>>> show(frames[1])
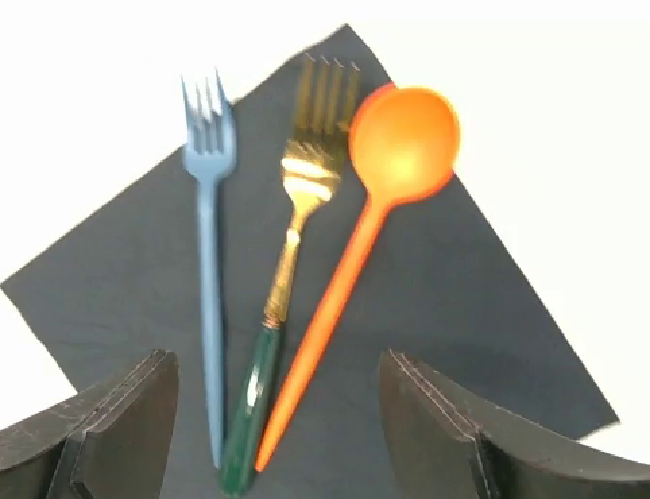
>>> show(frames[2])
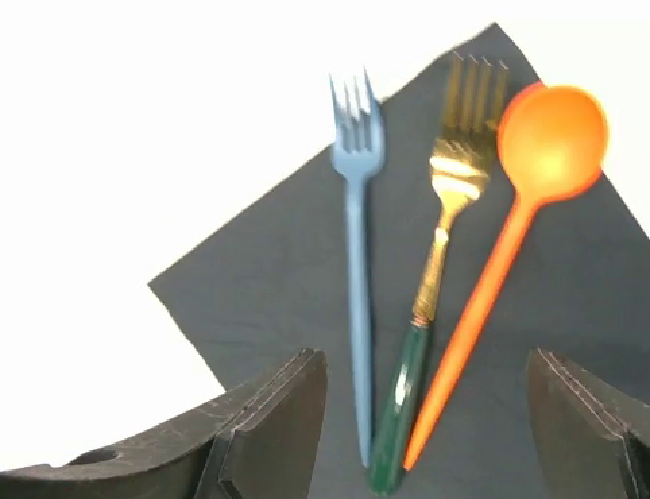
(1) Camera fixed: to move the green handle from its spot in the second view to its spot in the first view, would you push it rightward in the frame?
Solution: no
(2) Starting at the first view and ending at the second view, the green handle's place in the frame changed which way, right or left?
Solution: right
